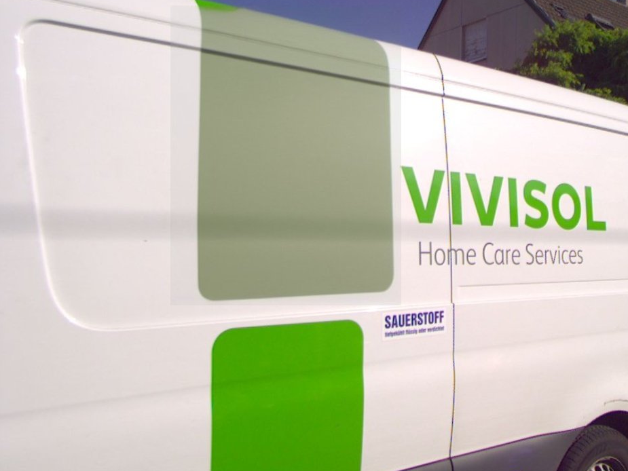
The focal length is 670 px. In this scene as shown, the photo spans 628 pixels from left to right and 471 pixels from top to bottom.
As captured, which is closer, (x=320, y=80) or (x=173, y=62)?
(x=173, y=62)

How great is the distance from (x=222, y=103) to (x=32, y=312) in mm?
770

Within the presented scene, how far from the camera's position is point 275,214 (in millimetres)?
2197

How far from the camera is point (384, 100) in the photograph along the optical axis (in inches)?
97.1

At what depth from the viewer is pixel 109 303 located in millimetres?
1934

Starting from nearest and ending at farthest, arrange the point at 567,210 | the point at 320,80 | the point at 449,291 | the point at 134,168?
the point at 134,168
the point at 320,80
the point at 449,291
the point at 567,210

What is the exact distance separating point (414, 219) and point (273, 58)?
74 centimetres

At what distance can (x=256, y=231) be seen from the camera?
2145 mm

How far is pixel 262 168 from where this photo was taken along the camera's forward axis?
2.20 m

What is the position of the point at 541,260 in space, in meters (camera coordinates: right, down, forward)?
(0.98, 0.10, 2.79)

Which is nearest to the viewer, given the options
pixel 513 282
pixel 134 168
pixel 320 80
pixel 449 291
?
pixel 134 168

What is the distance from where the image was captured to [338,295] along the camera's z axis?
7.51 feet

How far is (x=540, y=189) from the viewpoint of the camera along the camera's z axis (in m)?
2.83

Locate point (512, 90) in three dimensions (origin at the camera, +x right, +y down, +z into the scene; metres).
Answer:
(0.84, -0.59, 2.78)

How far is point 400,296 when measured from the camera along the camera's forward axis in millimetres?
2424

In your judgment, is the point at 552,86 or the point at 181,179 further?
the point at 552,86

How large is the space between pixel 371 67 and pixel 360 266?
0.68m

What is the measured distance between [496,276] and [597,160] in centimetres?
88

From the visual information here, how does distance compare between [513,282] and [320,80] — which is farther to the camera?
[513,282]

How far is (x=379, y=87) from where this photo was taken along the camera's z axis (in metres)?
2.47

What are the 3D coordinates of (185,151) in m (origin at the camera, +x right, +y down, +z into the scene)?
(-0.37, -0.24, 2.09)

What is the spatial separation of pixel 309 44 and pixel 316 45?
0.02 meters

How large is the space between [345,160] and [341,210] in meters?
0.16
